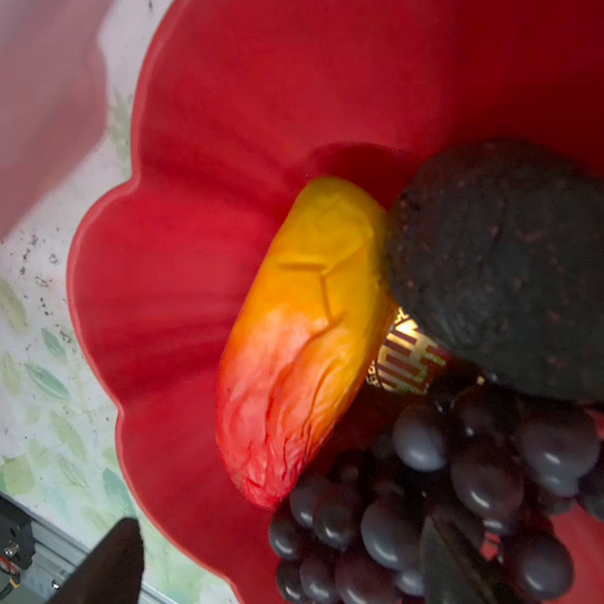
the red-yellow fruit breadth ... 4.4 cm
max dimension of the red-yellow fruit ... 11.4 cm
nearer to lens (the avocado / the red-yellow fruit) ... the avocado
